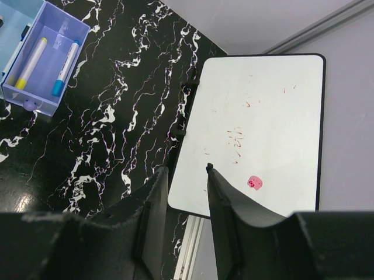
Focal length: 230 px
Measured only along the gripper's pointing direction, how far away from the fingertips is the purple bin seen at (32,101) (inches)? Tell me briefly.
The purple bin seen at (32,101) is 8.1 inches ahead.
Compute the lateral displacement of the purple bin seen at (32,101) from the center of the fingertips. In inches, please. Tell me briefly.
Estimate: 9.9 inches left.
